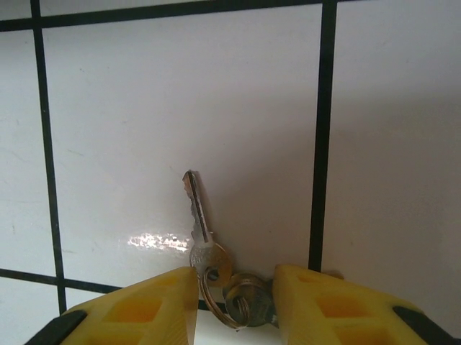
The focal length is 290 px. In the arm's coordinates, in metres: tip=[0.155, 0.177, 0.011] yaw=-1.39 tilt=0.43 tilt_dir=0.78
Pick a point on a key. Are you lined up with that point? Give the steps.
Key: pixel (198, 215)
Where the gripper would land: (237, 278)
Error right in the picture ≈ -0.014 m
Error up in the picture ≈ 0.020 m
Picture right, in the arm's axes = (cos(yaw), sin(yaw)) = (cos(-1.39), sin(-1.39)) = (0.180, -0.984)
Picture up, in the arm's axes = (-sin(yaw), cos(yaw)) = (0.984, 0.180)
Move = error right × picture right + error up × picture up = -0.014 × (0.180, -0.984) + 0.020 × (0.984, 0.180) = (0.017, 0.017) m
Goal = tip + move = (0.155, 0.177) + (0.017, 0.017) = (0.172, 0.194) m
Distance to move = √(0.017² + 0.017²) = 0.024 m
Lined up (within 0.02 m)? 0.024 ≥ 0.02, so no
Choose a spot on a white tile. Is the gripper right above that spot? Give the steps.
White tile: pixel (130, 108)
Where the gripper would land: (237, 278)
Error right in the picture ≈ -0.037 m
Error up in the picture ≈ 0.058 m
Picture right, in the arm's axes = (cos(yaw), sin(yaw)) = (cos(-1.39), sin(-1.39)) = (0.180, -0.984)
Picture up, in the arm's axes = (-sin(yaw), cos(yaw)) = (0.984, 0.180)
Move = error right × picture right + error up × picture up = -0.037 × (0.180, -0.984) + 0.058 × (0.984, 0.180) = (0.050, 0.047) m
Goal = tip + move = (0.155, 0.177) + (0.050, 0.047) = (0.205, 0.224) m
Distance to move = √(0.050² + 0.047²) = 0.069 m
Lined up (within 0.02 m)? 0.069 ≥ 0.02, so no
